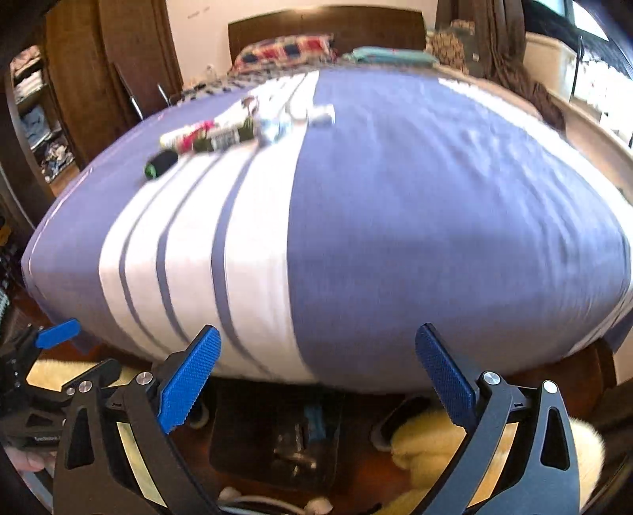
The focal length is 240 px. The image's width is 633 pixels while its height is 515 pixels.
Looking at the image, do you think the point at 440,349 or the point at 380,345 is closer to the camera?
the point at 440,349

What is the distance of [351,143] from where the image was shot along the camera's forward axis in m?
0.215

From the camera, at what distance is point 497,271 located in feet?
0.431

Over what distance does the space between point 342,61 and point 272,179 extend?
1474 mm

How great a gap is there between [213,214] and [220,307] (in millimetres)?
69

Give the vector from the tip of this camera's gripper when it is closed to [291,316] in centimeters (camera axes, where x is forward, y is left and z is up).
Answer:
(2.0, 1.6, 0.2)

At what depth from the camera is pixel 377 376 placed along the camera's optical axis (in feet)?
0.564

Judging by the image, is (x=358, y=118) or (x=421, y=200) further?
(x=358, y=118)

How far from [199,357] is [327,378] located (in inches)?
5.07

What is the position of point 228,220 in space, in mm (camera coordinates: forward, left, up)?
(165, 63, 29)

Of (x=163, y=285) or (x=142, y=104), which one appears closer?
(x=163, y=285)

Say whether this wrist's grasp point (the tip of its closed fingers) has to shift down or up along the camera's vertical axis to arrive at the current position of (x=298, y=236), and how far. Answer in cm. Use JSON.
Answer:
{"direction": "up", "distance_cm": 5.2}

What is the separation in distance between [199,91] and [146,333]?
4.480 feet

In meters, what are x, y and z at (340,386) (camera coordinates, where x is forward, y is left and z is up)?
(0.197, -0.022, -0.112)

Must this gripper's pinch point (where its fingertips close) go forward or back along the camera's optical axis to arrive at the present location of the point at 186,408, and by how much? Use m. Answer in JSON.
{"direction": "back", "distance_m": 0.061}

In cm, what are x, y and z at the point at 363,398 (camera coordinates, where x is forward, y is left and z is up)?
(49.0, -10.9, -31.6)

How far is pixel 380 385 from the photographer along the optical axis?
0.603ft

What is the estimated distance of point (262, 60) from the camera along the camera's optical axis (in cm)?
112.2

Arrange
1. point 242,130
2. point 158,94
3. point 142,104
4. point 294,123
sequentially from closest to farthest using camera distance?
point 242,130
point 294,123
point 142,104
point 158,94

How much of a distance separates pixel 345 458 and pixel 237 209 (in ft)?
1.776

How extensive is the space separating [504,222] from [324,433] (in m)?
0.521

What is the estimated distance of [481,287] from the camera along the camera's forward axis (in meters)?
0.133

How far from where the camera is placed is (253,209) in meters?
0.167

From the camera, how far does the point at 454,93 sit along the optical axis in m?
0.484

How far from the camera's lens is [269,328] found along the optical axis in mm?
154

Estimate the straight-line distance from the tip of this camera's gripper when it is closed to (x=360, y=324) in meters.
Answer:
0.031

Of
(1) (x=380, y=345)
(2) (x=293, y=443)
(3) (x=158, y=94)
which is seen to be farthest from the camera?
(3) (x=158, y=94)
